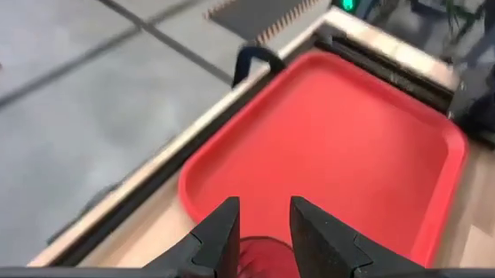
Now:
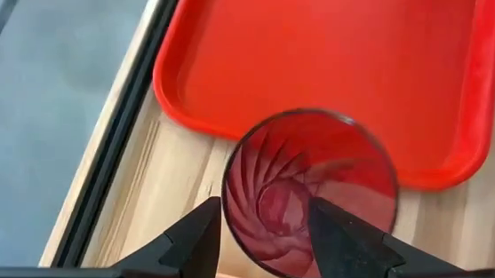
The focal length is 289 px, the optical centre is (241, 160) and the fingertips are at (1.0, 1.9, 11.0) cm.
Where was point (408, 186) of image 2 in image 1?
out of view
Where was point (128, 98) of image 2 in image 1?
[156, 177]
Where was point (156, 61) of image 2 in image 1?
[189, 161]
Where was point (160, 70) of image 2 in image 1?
[189, 167]
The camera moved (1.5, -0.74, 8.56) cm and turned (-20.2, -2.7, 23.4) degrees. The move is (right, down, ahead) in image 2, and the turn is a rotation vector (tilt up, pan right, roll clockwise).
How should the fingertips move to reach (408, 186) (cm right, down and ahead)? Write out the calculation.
Match in image 1: out of view, so can't triangulate
Estimated depth: about 27.5 cm
Right of the camera = (x - centre x) * depth / focal length = (408 - 241) * 27.5 / 289 = 15.9 cm
Down from the camera = (y - centre y) * depth / focal length = (186 - 160) * 27.5 / 289 = 2.5 cm
Offset = (right, down, depth) - fingertips = (15.9, 2.5, 27.5) - (1.0, 1.9, 11.0) = (14.9, 0.6, 16.5) cm
Would the fingertips close on that exact spot? no
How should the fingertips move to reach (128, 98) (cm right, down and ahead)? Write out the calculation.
Match in image 1: (156, 177)
Lens distortion: small
Without the rotation = (156, 177) rotated by (20.2, 2.7, -23.4) degrees = (162, 107)
Shift in x = 162 - 128 = 34 px
Pixels from centre = 162 - 241 = -79 px
Depth = (focal length * move right - pixels from centre * move ahead) / shift = (289 * 1.5 - (-79) * 8.56) / 34 = (433.5 - (-676.24)) / 34 = 1109.74 / 34 = 32.6 cm
Right of the camera: about -12.9 cm
Down from the camera: about -7.1 cm
Offset = (right, down, depth) - fingertips = (-12.9, -7.1, 32.6) - (1.0, 1.9, 11.0) = (-13.9, -9.0, 21.6) cm
Would the fingertips close on that exact spot? no
